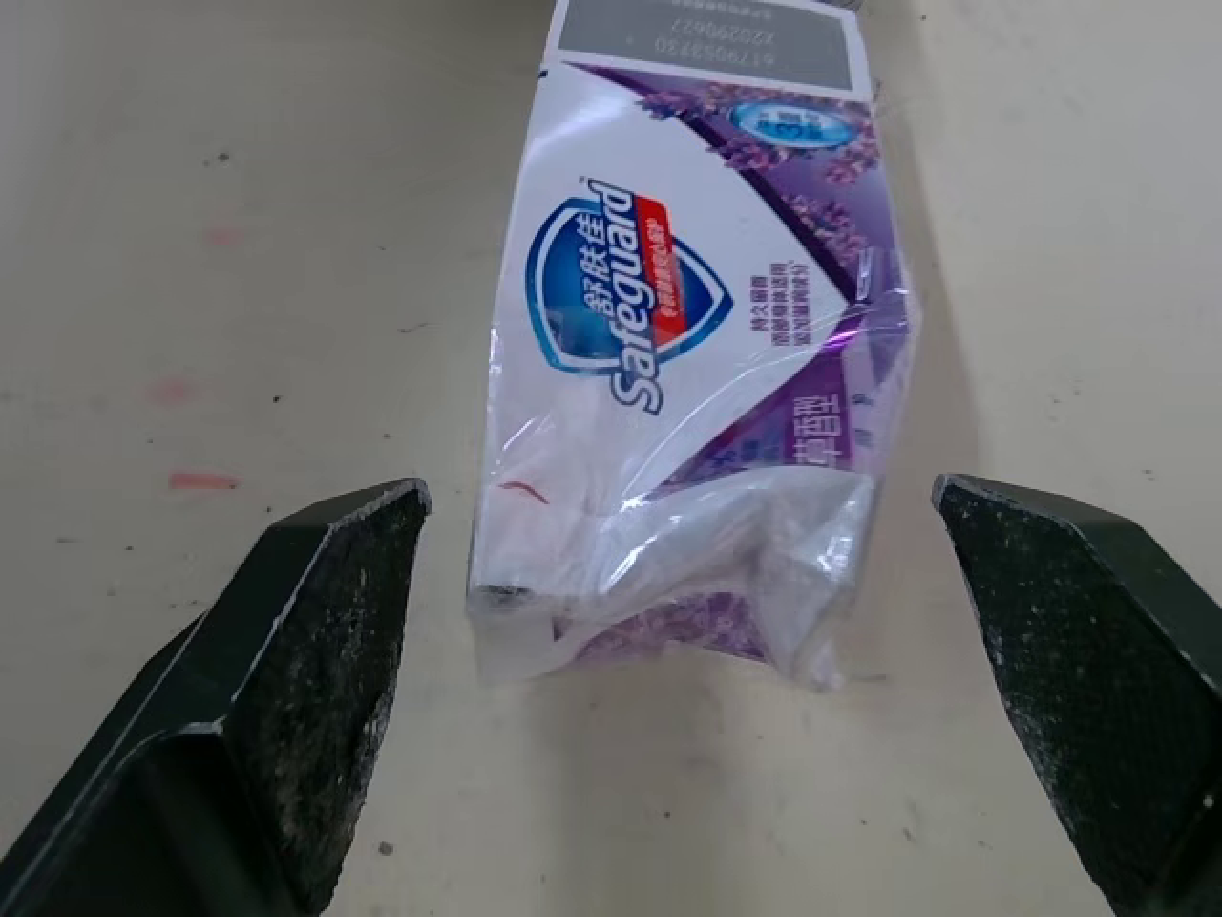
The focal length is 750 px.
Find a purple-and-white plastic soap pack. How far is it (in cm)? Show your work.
Pixel: (707, 316)
Edges: (493, 324), (909, 364)
Span in the image = √((909 - 493)² + (364 - 324)²) = 418 px
Real span ≈ 6.0 cm
Distance from the camera = focal length × real span / span in the image = 750 × 6.0 / 418 = 10.8 cm
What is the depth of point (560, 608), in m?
0.093
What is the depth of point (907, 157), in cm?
17.5
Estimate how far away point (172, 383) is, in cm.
14.1
